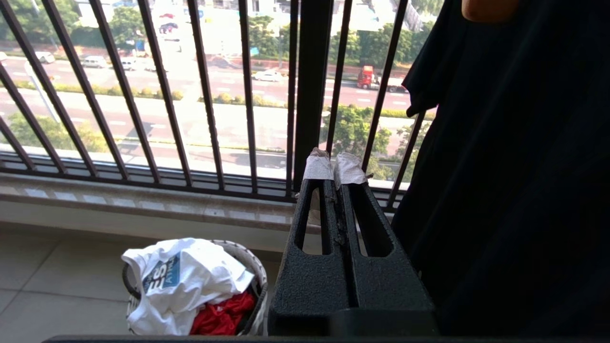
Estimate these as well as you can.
> Tell me the distance from the viewpoint to the surface at (101, 208). Report lengths in centimetres. Leave out the unit.
117.3
> What is the true 3D distance from the black garment located at (514, 166) to the surface at (106, 148), in centimetres? Leave out the unit.
126.9
> How far back from the lens is the black garment located at (514, 166), in centimetres? Leave out the unit.
40.3
> I'd like the distance from the camera to the surface at (544, 82). Report lengths in centimetres. Leave out the unit.
35.1
> what is distance of the surface at (40, 303) to the camera
Report lengths in centimetres. Leave out the unit.
115.5
